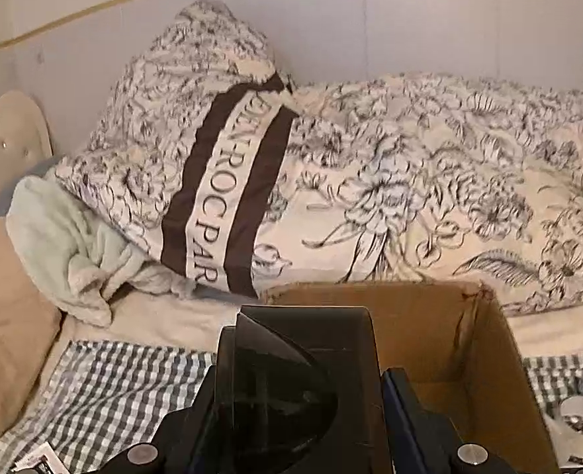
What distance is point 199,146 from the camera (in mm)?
549

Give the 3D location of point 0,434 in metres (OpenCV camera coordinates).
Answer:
(-0.373, 0.237, 0.373)

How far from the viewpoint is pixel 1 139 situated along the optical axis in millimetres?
1159

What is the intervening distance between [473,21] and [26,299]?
125.9 centimetres

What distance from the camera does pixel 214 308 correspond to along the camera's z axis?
2.043 ft

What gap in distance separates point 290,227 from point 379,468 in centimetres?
43.2

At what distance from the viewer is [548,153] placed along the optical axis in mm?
659

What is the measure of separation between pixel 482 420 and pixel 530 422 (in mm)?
119

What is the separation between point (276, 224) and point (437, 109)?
0.37m

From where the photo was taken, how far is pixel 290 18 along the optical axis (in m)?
1.08

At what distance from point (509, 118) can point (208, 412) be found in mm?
767

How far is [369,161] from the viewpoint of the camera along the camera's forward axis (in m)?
0.56

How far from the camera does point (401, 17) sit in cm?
102.2

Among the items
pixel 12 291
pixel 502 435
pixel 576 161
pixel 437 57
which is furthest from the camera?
pixel 437 57

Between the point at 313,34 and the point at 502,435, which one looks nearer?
the point at 502,435

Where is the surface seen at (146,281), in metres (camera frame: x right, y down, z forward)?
(-0.242, 0.071, 0.649)

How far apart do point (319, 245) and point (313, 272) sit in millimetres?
34

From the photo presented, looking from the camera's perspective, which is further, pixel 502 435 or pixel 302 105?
pixel 302 105

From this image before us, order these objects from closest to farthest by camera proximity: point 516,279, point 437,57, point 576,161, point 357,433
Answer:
point 357,433
point 516,279
point 576,161
point 437,57

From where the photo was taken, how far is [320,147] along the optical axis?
22.34 inches

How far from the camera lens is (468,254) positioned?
19.56 inches

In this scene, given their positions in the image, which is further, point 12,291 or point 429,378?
point 12,291

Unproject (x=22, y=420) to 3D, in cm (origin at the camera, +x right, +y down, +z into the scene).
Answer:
(-36.7, 23.6, 42.2)
